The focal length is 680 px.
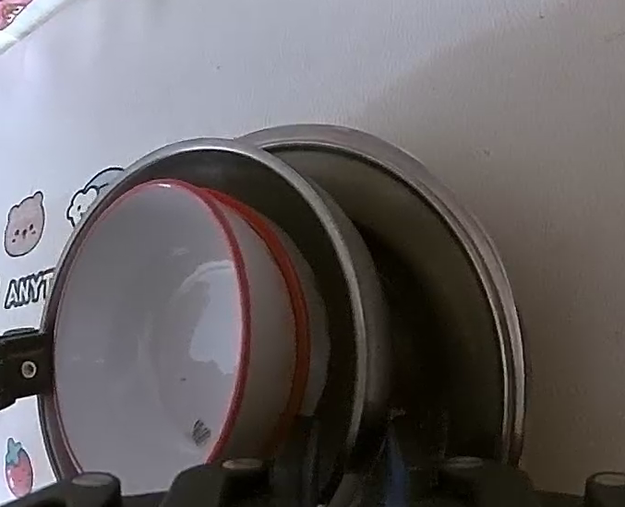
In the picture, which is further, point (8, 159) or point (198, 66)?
point (8, 159)

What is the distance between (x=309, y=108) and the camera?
0.831 ft

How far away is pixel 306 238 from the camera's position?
5.93 inches

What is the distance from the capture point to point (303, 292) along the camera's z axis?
14.3 cm

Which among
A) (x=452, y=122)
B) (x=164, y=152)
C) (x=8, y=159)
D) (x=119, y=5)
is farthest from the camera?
(x=8, y=159)

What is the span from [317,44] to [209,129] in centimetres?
5.8

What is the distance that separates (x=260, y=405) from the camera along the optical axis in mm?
134

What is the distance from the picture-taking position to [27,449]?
311 mm

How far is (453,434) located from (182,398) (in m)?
0.070

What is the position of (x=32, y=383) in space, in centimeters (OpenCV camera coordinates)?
(-7.6, 3.5, 17.3)

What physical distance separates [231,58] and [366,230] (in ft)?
0.485

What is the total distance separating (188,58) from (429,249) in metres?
0.186

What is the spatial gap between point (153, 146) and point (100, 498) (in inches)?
9.27

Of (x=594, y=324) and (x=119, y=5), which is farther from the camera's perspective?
(x=119, y=5)

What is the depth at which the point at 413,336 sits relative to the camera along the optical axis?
0.513ft

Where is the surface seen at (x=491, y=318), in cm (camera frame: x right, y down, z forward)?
(3.9, 1.4, 14.7)

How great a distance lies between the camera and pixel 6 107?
0.387 metres

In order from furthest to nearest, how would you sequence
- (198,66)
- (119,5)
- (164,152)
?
1. (119,5)
2. (198,66)
3. (164,152)

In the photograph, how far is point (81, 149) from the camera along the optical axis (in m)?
0.330

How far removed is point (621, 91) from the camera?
187 millimetres

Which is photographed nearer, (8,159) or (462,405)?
(462,405)

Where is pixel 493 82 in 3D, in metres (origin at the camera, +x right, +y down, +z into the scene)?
(0.058, -0.056, 0.212)

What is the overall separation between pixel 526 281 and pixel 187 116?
166 millimetres
